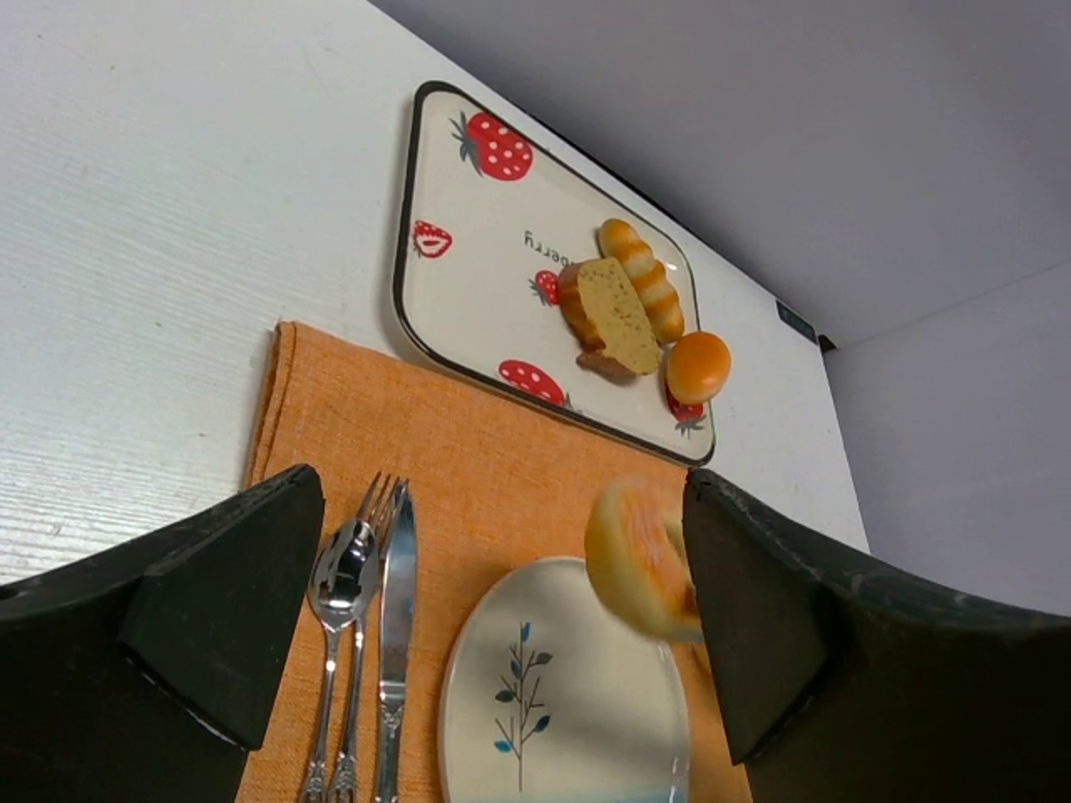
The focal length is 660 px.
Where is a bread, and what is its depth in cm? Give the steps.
Location: (596, 296)
Edge pixels: (588, 262), (625, 377)
Span in the image = √((625 − 588)² + (377 − 262)²) = 121 px
True span ≈ 10.4 cm
Distance from the camera = focal length × true span ÷ span in the image = 660 × 10.4 ÷ 121 = 56.7 cm
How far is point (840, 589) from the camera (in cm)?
7.9
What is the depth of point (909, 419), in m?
0.890
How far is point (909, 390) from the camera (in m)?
0.900
